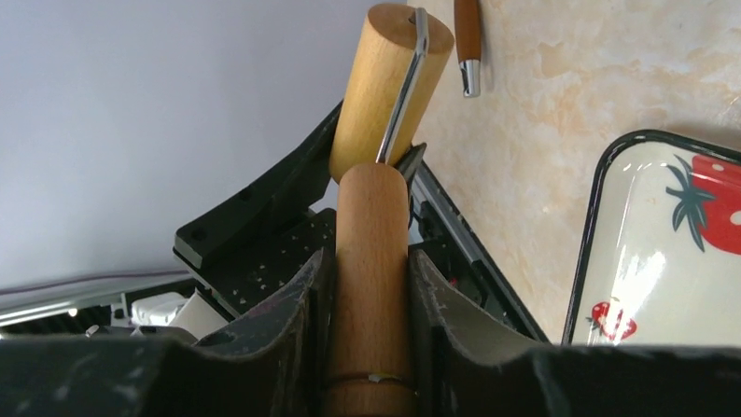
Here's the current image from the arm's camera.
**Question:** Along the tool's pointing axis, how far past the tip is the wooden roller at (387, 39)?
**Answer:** ~6.9 centimeters

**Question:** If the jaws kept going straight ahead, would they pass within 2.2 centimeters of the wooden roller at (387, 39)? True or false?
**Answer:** false

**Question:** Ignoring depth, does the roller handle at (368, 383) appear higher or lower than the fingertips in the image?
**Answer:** lower

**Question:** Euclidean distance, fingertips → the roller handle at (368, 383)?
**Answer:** ~5.7 centimeters

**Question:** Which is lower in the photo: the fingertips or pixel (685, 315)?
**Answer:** pixel (685, 315)

